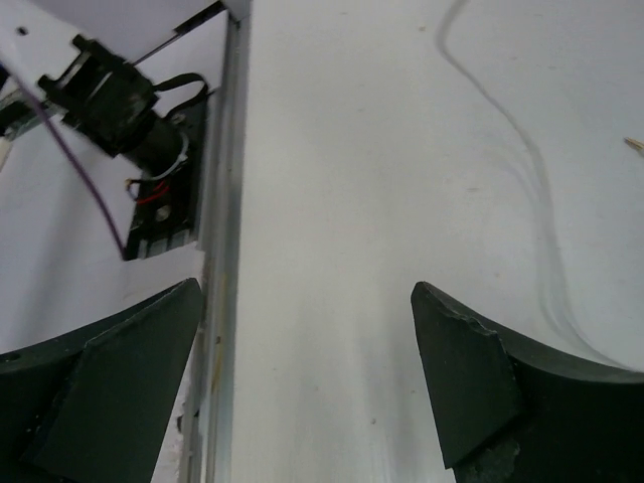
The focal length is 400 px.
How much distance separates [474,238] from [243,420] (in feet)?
0.675

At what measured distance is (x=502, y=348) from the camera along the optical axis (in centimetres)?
8.4

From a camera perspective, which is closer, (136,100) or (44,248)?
(136,100)

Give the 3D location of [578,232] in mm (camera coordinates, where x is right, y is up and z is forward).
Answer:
(154, 9, 235)

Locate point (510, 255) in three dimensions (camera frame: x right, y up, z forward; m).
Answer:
(0.119, -0.005, 0.248)

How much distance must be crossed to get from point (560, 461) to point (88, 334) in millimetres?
98

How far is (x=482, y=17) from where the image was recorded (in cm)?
35.3

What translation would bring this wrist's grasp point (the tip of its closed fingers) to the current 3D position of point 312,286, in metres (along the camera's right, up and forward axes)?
(-0.001, -0.013, 0.156)

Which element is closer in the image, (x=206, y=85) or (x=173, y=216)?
(x=173, y=216)

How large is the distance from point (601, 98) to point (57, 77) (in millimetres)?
426

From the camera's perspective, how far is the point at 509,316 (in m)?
0.232

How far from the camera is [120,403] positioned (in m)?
0.091

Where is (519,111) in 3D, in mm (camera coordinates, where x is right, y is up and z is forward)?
(148, 102, 292)

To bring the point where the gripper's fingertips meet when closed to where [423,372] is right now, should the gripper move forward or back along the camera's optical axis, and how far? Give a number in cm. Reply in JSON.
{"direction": "forward", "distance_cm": 9.1}

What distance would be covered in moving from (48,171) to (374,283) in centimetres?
62.9

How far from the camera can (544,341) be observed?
21.8 centimetres

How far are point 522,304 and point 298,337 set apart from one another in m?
0.152

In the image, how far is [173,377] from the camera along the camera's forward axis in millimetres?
123

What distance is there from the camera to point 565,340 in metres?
0.214

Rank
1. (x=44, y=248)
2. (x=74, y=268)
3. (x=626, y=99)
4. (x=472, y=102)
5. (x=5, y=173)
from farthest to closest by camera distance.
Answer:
(x=5, y=173)
(x=44, y=248)
(x=74, y=268)
(x=472, y=102)
(x=626, y=99)

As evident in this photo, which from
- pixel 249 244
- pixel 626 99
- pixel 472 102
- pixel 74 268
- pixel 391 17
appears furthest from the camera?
pixel 74 268

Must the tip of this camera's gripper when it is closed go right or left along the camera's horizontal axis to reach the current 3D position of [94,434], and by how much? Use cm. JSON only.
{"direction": "left", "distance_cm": 4.1}

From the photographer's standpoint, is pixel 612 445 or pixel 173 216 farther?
pixel 173 216

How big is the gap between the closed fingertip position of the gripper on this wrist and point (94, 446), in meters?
0.084

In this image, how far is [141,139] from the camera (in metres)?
0.402

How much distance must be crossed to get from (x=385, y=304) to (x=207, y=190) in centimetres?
25.1

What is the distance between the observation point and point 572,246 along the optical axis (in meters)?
0.234
